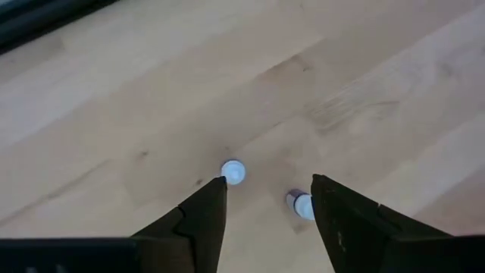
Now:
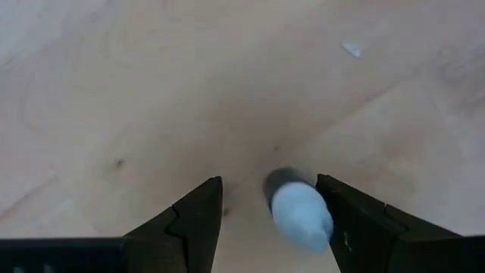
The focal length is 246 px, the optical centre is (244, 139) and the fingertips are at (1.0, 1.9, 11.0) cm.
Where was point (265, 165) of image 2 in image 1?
[221, 157]
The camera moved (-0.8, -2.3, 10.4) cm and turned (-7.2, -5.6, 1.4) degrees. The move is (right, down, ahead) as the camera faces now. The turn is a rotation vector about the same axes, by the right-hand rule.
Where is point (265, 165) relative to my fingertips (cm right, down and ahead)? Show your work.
Same point in image 1: (221, 157)
Lens distortion: small
With the camera's turn undone = (221, 157) rotated by (7.2, 5.6, -1.4) degrees = (245, 126)
Parallax in y = 126 - 165 = -39 px
Pixels from centre = 126 - 139 = -13 px
Depth = (focal length · move down - pixels from centre · move ahead) / parallax = (246 · (-2.3) - (-13) · 10.4) / (-39) = (-565.8 - (-135.2)) / (-39) = -430.6 / (-39) = 11.0 cm
Right of the camera = (x - centre x) · depth / focal length = (265 - 244) · 11.0 / 246 = 0.9 cm
Down from the camera = (y - centre y) · depth / focal length = (165 - 139) · 11.0 / 246 = 1.2 cm
From the fingertips = (right, down, depth) - fingertips = (0.9, 1.2, 11.0) - (1.0, 1.9, 11.0) = (-0.1, -0.7, 0.0) cm
If I closed now, would that point be between the fingertips? yes
